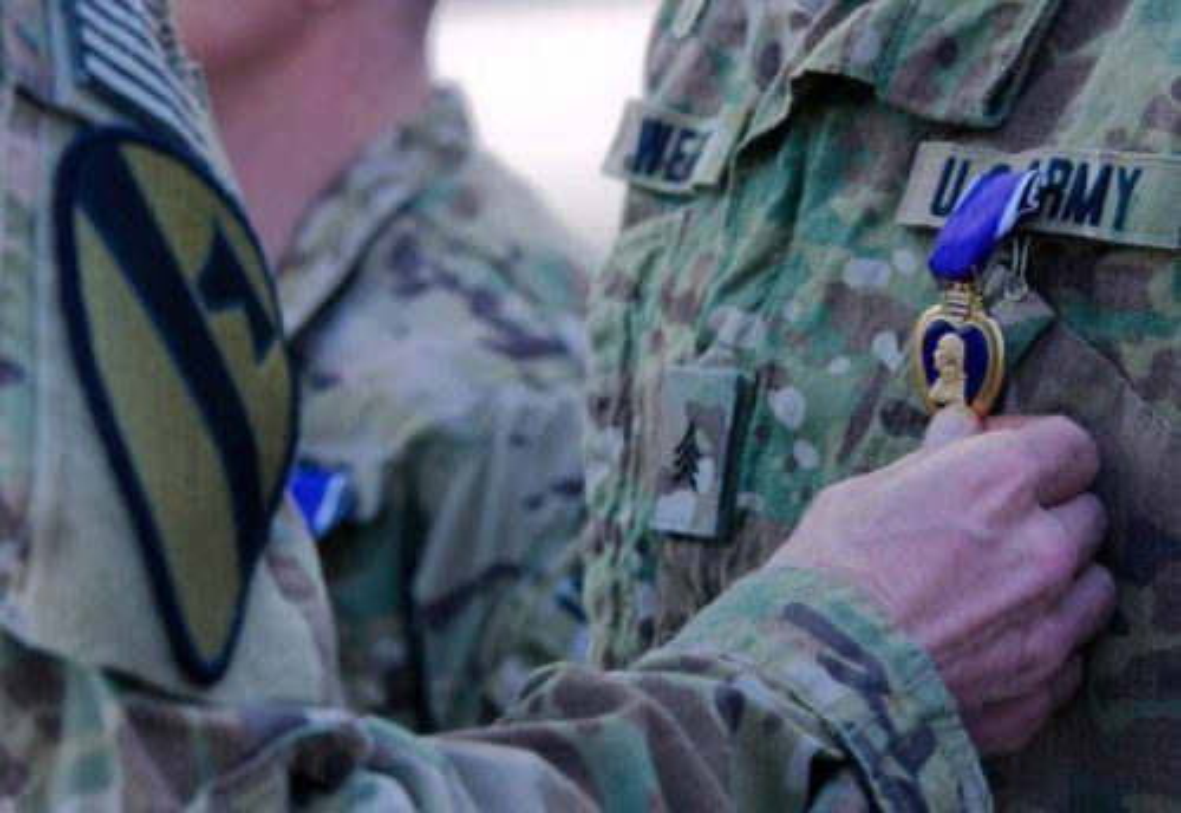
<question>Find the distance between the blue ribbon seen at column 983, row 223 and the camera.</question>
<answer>That's 1.22 m.</answer>
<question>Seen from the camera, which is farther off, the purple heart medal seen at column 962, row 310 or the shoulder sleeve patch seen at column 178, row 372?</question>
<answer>I'd go with the purple heart medal.</answer>
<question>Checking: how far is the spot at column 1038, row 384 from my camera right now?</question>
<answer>Approximately 1.23 m.</answer>
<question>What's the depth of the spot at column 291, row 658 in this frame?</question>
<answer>That's 1.05 m.</answer>
